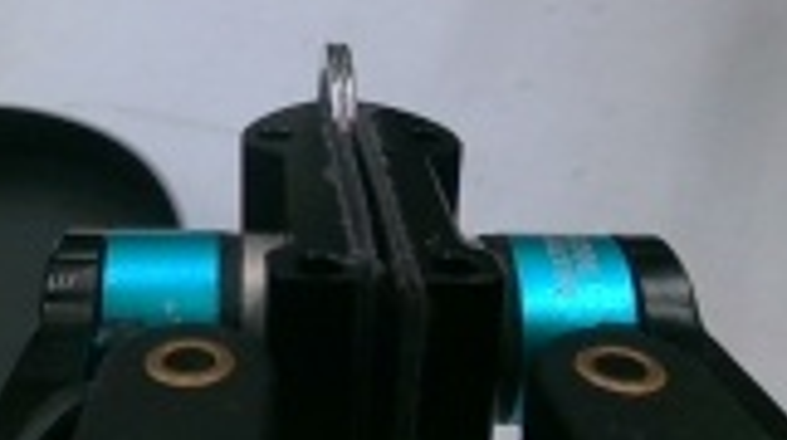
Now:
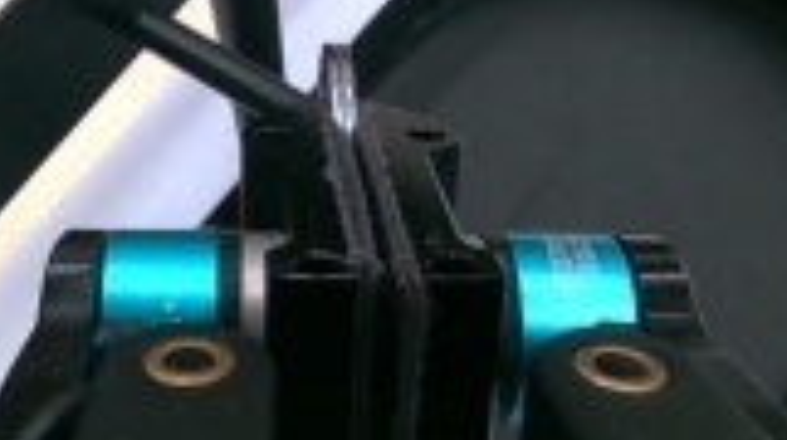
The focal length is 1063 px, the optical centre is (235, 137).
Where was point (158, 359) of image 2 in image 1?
on the gripper
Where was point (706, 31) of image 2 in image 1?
[43, 203]
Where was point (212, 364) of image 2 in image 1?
on the gripper
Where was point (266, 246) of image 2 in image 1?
on the gripper
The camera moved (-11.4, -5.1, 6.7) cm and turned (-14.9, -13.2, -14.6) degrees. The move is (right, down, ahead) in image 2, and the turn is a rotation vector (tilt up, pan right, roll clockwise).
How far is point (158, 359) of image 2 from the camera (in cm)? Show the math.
Same point in image 1: it moves with the camera, so can't triangulate
Estimated depth ≈ 7.4 cm
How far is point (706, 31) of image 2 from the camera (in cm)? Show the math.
Same point in image 1: (43, 203)
Lens distortion: small
With the camera's turn undone = (43, 203) rotated by (14.9, 13.2, 14.6) degrees = (312, -93)
Shift in x = 312 - 706 = -394 px
Pixels from centre = 312 - 235 = 77 px
Depth = (focal length × move right - pixels from centre × move ahead) / shift = (1063 × (-11.4) - 77 × 6.7) / (-394) = (-12118.2 - 515.9) / (-394) = -12634.1 / (-394) = 32.1 cm
